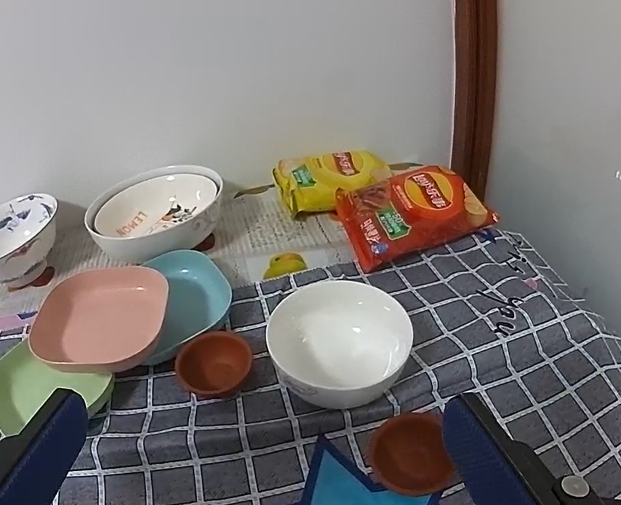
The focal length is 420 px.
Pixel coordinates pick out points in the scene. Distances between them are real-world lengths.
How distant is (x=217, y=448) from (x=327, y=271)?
244 mm

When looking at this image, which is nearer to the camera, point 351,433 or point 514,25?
point 351,433

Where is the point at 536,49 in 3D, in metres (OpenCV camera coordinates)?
(0.346, -0.304, 0.511)

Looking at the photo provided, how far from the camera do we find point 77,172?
585 millimetres

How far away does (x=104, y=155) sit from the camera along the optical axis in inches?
23.06

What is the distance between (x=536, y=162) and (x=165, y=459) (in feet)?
2.12

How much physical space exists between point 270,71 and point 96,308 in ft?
1.39

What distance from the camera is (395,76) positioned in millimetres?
653

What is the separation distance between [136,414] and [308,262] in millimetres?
266

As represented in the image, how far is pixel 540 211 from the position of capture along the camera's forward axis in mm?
609

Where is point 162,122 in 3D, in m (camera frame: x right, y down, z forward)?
(-0.221, -0.201, 0.590)

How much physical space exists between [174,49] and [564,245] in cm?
65.2

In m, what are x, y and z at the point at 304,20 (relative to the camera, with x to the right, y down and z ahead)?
(-0.002, -0.351, 0.565)

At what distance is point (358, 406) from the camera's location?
324 millimetres

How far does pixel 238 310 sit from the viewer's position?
447mm

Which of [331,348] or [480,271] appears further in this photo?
[480,271]

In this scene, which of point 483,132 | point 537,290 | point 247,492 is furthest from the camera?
point 483,132

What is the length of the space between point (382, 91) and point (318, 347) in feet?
1.54

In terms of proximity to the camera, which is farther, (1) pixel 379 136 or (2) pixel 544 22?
(1) pixel 379 136

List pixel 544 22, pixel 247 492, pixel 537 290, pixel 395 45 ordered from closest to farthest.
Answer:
pixel 247 492, pixel 537 290, pixel 544 22, pixel 395 45

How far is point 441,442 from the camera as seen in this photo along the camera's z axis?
0.29m

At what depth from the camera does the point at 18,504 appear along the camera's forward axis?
6.0 centimetres

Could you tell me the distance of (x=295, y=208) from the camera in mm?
571
